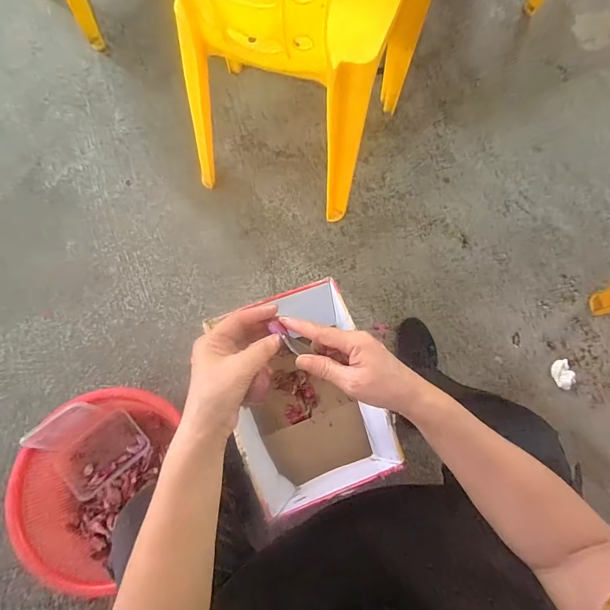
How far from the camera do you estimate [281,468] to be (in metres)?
0.793

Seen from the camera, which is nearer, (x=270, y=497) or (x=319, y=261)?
(x=270, y=497)

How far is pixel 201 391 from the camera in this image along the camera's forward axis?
332 millimetres

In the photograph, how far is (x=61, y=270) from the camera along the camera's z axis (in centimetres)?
90.1

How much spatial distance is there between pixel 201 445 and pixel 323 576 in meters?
0.278

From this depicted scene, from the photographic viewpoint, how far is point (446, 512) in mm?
450

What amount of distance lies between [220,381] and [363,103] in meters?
0.629

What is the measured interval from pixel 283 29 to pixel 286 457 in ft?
2.550

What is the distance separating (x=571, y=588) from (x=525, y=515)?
0.203 ft

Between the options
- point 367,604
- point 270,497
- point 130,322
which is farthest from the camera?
point 130,322

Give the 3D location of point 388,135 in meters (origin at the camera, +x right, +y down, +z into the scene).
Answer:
(0.243, -0.491, 1.058)

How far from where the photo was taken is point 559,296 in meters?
0.940

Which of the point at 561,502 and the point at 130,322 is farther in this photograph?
the point at 130,322

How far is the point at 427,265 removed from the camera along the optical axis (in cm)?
95.3

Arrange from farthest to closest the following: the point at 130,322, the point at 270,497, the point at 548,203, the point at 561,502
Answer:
1. the point at 548,203
2. the point at 130,322
3. the point at 270,497
4. the point at 561,502

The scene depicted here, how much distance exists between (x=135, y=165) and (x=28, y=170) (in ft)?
0.928

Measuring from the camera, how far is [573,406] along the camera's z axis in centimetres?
85.3

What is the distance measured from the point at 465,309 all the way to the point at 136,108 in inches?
42.15

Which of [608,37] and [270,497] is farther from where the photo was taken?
[608,37]

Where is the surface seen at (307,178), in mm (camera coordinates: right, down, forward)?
(7, -347, 1002)

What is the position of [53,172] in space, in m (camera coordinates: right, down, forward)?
(-0.677, -0.357, 0.983)

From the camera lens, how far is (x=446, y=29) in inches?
45.19

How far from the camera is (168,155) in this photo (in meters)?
1.012
